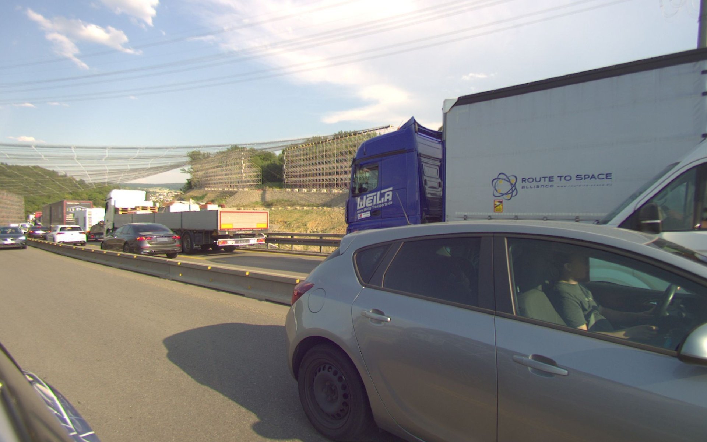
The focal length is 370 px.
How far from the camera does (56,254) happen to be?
1863cm

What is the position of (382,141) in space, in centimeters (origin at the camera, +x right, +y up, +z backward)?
(88, 193, -932)

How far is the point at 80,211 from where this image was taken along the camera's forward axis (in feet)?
106

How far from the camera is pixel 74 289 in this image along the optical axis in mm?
8295

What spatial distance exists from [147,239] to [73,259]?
484cm

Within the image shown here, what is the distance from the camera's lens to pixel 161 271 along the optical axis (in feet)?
32.5

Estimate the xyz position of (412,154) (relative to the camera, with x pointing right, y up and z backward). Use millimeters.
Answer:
(1540, 1513, -8731)

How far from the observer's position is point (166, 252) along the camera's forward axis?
13817mm

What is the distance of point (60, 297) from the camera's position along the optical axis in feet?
24.5

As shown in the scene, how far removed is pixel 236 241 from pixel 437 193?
960 centimetres

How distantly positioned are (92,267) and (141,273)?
340 centimetres

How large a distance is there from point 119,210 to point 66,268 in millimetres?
12645

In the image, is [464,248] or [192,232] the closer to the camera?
[464,248]

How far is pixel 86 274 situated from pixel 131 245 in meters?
3.23

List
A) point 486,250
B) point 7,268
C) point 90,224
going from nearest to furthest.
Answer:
point 486,250
point 7,268
point 90,224

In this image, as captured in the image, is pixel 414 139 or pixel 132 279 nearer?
pixel 414 139

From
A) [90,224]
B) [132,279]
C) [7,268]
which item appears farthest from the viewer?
[90,224]

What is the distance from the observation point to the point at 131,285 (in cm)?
868

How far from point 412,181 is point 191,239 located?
1205 centimetres

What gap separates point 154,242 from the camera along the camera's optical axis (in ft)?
44.5

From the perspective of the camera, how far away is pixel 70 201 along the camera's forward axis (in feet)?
124

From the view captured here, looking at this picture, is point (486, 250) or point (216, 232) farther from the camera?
point (216, 232)

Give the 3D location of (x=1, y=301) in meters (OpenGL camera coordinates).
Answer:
(-6.63, -1.53, -7.03)
